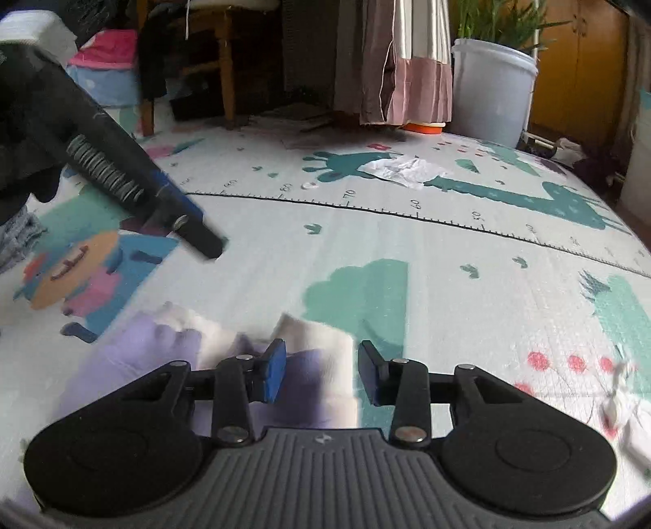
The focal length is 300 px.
distance camera the spot at 212,152
Report lengths in centimeters. 63.4 cm.
Of the spot at 544,201 and the spot at 278,275, which is a longer way from the camera? The spot at 544,201.
Range to the spot at 448,118? Report lengths in centimeters. 66.2 cm.
From where this photo was taken, how far away is the spot at 373,361? Report lengths in centimeters. 10.5 cm.
Which is at a greater distance from the camera, the spot at 511,286 or the spot at 186,41? The spot at 186,41.
